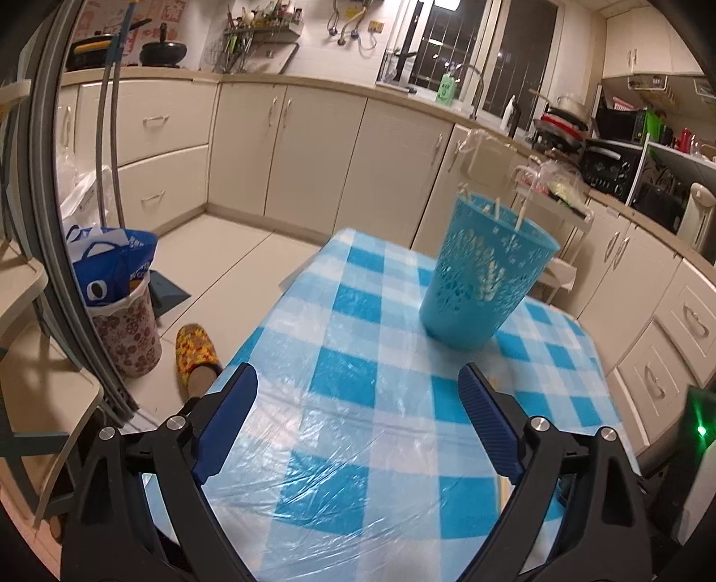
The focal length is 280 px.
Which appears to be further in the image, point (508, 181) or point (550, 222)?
point (550, 222)

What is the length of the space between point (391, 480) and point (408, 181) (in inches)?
45.14

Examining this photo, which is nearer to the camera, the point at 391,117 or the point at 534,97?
the point at 391,117

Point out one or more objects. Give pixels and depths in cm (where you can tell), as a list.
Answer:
- dark window (519,52)
- blue-checked cloth (358,381): 23.8 cm
- slipper (194,352): 56.4 cm
- tap (478,90): 123.5 cm
- small oven (611,165)
- long counter (313,83): 93.6 cm

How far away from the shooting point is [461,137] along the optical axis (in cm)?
94.9

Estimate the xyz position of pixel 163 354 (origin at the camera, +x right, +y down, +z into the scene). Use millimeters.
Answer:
(-548, 181, 630)

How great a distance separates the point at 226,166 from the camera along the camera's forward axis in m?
1.20

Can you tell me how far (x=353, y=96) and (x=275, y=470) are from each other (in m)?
1.24

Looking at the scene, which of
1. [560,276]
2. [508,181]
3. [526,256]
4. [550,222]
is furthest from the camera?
[550,222]

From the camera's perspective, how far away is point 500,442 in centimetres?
7.2

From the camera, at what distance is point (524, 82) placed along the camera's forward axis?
1.17m

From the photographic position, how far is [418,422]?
0.22m

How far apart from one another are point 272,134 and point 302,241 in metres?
0.56

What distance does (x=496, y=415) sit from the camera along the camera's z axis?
77 mm

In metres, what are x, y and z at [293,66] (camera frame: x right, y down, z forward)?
(-0.396, -1.431, 1.286)

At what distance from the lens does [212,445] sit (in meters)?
0.07

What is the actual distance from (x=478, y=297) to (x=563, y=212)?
891mm

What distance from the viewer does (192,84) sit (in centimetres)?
78.6
